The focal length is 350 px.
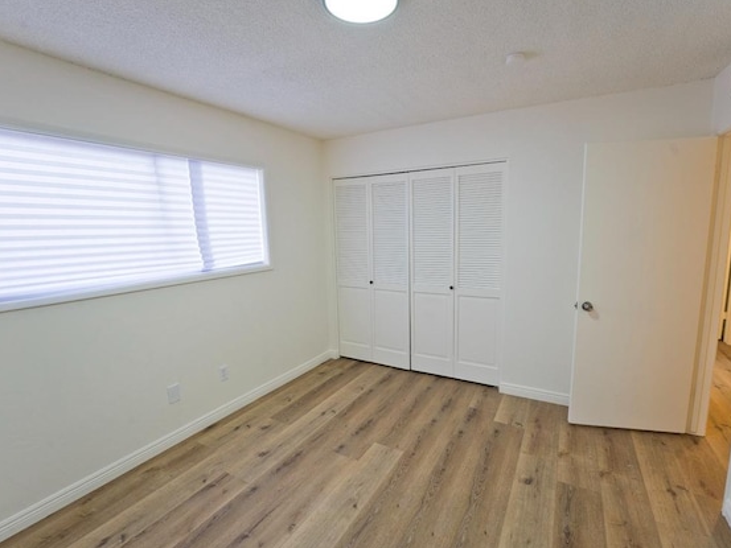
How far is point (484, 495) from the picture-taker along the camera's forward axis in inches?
75.2

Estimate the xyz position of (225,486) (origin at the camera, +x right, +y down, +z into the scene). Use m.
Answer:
(-0.82, 1.26, 2.10)

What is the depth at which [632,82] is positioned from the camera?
2235mm

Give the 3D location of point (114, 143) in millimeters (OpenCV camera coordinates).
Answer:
(-1490, -780, 2143)

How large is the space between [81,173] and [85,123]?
0.28m

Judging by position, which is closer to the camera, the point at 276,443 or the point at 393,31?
the point at 393,31

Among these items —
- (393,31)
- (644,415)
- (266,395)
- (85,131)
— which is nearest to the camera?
(393,31)

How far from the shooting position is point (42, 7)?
1.48m

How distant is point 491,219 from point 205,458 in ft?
9.30

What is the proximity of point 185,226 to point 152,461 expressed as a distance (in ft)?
5.28

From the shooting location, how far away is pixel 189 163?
102 inches

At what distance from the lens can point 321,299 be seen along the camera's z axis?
393 cm

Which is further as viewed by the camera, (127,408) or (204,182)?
(204,182)

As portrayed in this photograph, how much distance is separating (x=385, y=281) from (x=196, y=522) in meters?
2.45

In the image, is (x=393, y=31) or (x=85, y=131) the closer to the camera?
(x=393, y=31)

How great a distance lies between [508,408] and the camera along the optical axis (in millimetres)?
2810

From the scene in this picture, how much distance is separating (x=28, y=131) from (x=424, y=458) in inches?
113

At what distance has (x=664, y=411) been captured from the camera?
7.70 feet

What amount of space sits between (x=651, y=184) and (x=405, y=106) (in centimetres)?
178

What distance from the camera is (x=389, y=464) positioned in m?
2.21

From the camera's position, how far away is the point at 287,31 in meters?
1.66

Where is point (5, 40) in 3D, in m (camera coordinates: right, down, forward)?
(-1.70, -1.11, 1.73)

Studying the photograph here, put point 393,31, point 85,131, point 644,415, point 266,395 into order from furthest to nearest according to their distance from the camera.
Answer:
1. point 266,395
2. point 644,415
3. point 85,131
4. point 393,31
